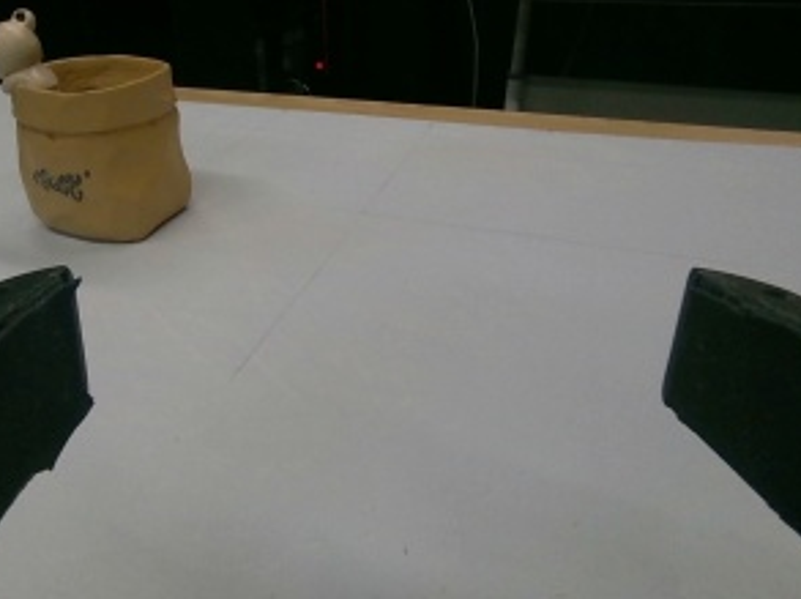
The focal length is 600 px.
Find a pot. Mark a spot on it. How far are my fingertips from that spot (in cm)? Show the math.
Where the fingertips would meet: pixel (371, 305), depth: about 11.2 cm
Pot: pixel (102, 149), depth: about 27.2 cm
Forward = object depth - fingertip depth = 27.2 - 11.2 = 16.0 cm
Right of the fingertips: about -11.0 cm
Down from the fingertips: about -6.2 cm
Total distance = sqrt(forward^2 + right^2 + down^2) = sqrt(16.0^2 + (-11.0)^2 + (-6.2)^2) = 20.4 cm
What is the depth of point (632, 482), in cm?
16.6
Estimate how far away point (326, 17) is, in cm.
196.6
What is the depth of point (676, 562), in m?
0.146
